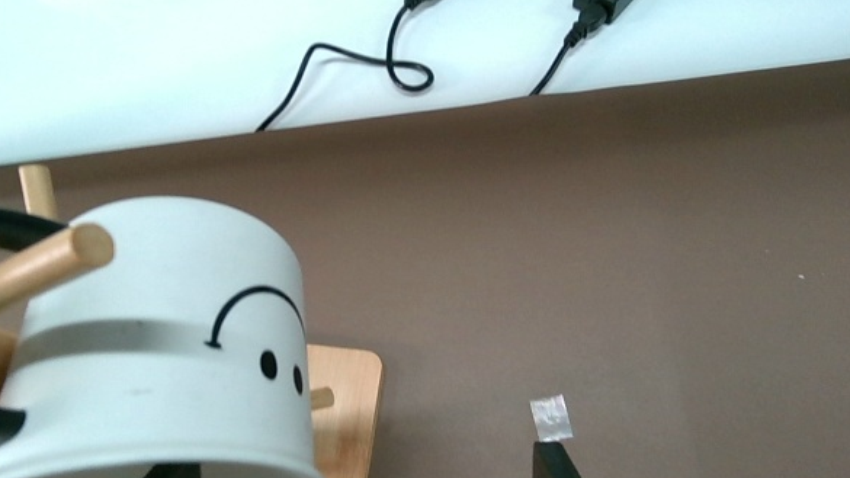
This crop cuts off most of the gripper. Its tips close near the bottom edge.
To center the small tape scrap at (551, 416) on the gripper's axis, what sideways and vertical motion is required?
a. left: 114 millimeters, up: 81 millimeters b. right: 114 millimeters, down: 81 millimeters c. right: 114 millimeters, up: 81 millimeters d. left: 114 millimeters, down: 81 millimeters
b
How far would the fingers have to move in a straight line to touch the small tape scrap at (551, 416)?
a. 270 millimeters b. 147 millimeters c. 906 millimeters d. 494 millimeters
a
